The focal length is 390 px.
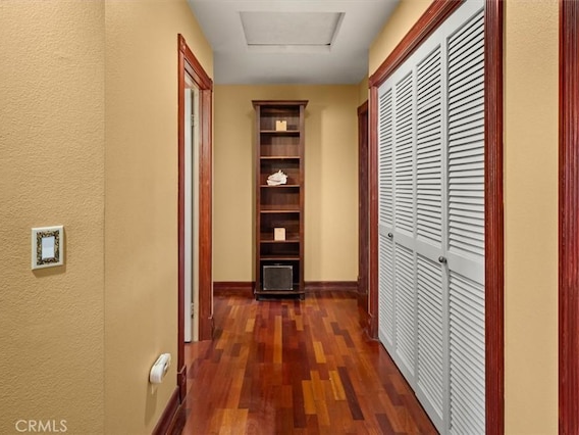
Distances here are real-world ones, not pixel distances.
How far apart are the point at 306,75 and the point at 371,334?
121 inches

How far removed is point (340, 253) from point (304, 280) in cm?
63

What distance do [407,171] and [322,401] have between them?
1.62 meters

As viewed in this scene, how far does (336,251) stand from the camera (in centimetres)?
533

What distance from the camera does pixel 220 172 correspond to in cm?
523

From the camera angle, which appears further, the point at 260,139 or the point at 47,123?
the point at 260,139

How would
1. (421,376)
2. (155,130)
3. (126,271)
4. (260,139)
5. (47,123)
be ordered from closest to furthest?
(47,123) < (126,271) < (155,130) < (421,376) < (260,139)

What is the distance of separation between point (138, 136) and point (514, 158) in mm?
1505

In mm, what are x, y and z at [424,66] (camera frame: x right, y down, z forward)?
(813, -907, 2389)

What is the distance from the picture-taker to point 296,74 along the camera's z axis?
15.5 ft

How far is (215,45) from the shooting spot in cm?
369

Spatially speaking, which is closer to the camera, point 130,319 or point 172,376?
point 130,319

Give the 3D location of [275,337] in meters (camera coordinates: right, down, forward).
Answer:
(-0.13, 1.10, 3.59)

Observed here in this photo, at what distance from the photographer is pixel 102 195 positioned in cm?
136

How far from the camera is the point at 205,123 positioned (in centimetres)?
360

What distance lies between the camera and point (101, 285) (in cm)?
137

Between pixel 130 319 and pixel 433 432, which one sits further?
pixel 433 432

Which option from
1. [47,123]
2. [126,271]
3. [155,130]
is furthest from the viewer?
[155,130]

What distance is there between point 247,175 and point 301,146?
85cm

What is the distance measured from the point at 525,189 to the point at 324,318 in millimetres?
3088

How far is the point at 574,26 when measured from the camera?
3.49 feet

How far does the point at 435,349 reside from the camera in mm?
2210

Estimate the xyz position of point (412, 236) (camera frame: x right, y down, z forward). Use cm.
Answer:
(81, 12, 261)
